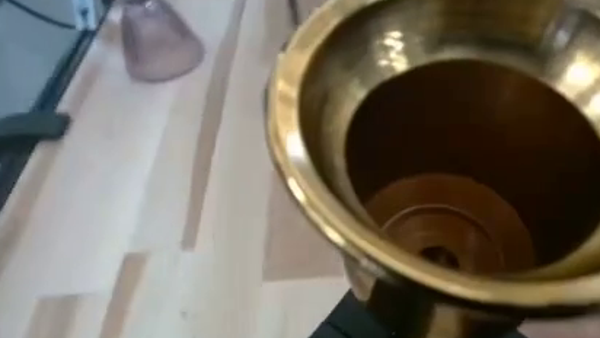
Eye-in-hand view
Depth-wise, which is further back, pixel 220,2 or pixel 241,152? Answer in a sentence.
It would be pixel 220,2.
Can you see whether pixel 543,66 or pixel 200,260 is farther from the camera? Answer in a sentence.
I think pixel 200,260.
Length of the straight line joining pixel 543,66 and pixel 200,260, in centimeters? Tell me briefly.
Around 24.4 centimeters, point to point.
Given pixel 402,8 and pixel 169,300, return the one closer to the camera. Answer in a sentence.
Pixel 402,8 is closer.
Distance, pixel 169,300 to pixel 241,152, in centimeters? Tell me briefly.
Close to 11.6 centimeters.
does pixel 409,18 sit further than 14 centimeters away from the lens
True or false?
false
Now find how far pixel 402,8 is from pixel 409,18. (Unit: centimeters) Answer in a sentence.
My estimate is 0.2 centimeters.
